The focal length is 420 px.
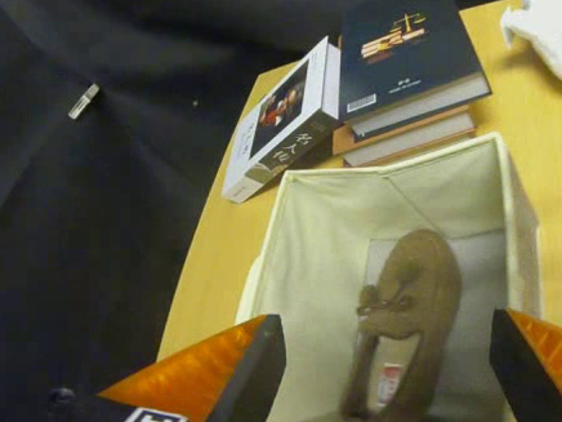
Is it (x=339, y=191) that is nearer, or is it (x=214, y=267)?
(x=339, y=191)

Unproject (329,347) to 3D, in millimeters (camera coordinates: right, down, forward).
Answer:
(38, 148, 380)

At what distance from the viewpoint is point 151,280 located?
1.035 m

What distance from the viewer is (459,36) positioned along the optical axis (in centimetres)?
39.5

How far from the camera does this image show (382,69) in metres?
0.441

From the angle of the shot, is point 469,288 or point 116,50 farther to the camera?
point 116,50

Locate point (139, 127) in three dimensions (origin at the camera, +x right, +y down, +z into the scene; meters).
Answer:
(-0.372, -0.228, 1.031)

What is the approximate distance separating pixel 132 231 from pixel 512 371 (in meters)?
1.009

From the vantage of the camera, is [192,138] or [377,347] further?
[192,138]

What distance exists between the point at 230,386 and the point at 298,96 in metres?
0.502

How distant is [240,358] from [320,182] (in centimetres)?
23.8

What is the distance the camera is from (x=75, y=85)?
3.048ft

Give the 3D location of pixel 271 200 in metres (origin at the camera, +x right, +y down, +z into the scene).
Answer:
(-0.015, -0.017, 0.653)

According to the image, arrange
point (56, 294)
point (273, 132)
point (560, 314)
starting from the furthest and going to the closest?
point (56, 294)
point (273, 132)
point (560, 314)

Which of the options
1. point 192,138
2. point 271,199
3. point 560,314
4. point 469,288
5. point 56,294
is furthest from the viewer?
point 192,138

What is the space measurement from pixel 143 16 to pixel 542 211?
840 millimetres

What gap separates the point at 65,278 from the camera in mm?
887

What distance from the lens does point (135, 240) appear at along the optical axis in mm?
1025

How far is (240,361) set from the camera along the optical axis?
4.82 inches

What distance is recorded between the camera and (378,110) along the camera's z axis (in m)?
0.416

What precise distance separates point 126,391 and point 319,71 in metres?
0.509

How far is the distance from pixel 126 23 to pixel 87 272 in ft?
2.103

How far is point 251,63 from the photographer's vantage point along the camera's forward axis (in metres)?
0.900
